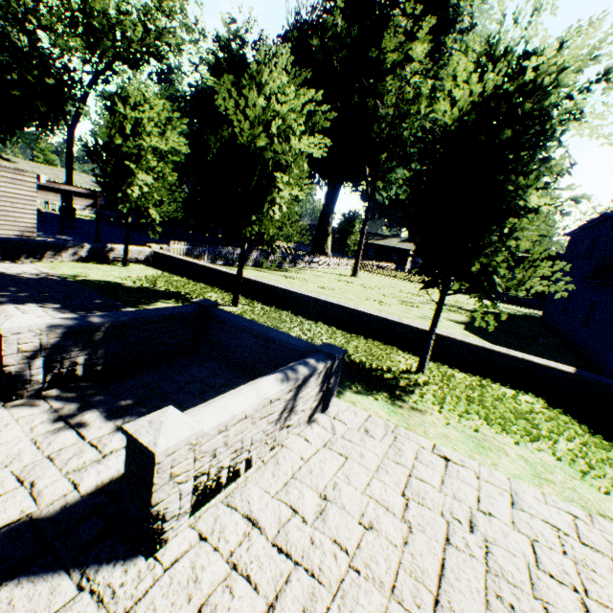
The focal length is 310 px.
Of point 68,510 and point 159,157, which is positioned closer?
point 68,510

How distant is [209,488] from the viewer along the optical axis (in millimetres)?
3088

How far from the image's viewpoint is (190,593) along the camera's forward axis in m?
2.36

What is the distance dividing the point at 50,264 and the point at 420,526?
48.3 ft

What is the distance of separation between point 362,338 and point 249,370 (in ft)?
15.3

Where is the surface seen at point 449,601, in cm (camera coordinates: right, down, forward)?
(124, 255, 264)

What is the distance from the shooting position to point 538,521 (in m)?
3.72

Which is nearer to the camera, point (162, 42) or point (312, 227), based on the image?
point (162, 42)

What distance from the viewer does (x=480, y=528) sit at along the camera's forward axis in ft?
11.4

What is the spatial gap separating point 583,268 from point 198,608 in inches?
929

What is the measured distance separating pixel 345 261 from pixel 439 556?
35.9 m

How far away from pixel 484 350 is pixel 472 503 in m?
5.87

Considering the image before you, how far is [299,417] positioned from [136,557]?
95.3 inches

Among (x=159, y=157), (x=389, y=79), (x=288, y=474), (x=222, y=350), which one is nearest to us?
(x=288, y=474)

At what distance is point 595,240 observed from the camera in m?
17.8

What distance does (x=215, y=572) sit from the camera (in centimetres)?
253

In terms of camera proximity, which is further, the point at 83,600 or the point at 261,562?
the point at 261,562

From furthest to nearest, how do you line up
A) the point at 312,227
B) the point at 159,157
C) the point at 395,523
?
the point at 312,227 > the point at 159,157 > the point at 395,523

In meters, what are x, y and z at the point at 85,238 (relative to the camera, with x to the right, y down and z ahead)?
(-15.34, -4.69, 21.30)

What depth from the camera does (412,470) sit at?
13.8ft

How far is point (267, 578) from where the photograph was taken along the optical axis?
8.41 feet

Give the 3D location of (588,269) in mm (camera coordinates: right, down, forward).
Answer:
(15674, -2049, 17031)

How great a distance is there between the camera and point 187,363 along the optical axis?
6039 mm
